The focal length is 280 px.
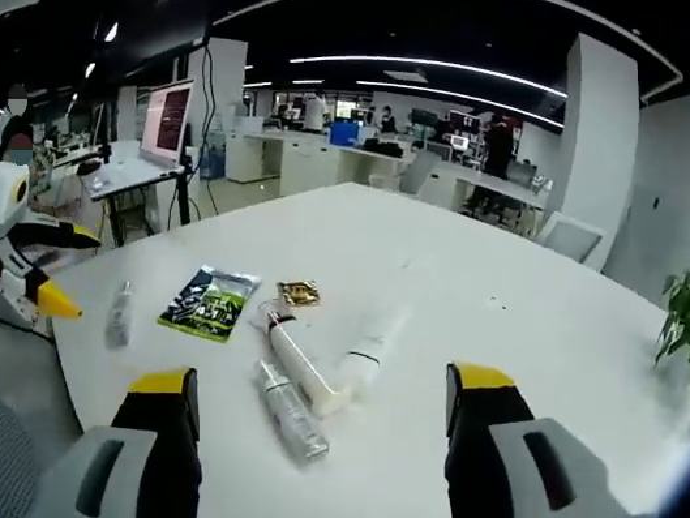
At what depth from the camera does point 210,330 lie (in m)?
0.332

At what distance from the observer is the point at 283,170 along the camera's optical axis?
9.984 feet

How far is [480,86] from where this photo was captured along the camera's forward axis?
453.9 cm

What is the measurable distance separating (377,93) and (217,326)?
6.122 m

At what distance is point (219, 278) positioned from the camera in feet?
1.433

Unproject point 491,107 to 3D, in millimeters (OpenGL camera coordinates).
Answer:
(3271, 3224, -4747)

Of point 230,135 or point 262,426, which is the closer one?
point 262,426

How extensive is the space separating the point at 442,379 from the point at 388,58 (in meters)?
5.368

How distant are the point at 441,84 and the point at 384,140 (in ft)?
12.414

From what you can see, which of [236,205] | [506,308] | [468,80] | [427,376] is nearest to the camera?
[427,376]

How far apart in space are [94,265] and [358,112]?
18.615 feet

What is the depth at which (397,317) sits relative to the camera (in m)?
0.420

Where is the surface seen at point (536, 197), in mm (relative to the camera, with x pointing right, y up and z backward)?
(1983, 597, -2284)

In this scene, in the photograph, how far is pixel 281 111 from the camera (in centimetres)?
481.3

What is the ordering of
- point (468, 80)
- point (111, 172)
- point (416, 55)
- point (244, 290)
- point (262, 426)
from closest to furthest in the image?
point (262, 426) → point (244, 290) → point (111, 172) → point (416, 55) → point (468, 80)

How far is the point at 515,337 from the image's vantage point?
40.3 centimetres

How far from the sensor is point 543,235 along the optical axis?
2.983 ft

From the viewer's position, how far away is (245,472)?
0.601 ft

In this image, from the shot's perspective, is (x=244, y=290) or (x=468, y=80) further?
(x=468, y=80)

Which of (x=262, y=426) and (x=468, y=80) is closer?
(x=262, y=426)

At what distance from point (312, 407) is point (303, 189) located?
2936 mm

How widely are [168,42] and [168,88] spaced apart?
20.9 centimetres

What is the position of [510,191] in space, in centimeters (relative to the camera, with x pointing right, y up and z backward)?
(155.1, 60.6, -217.8)
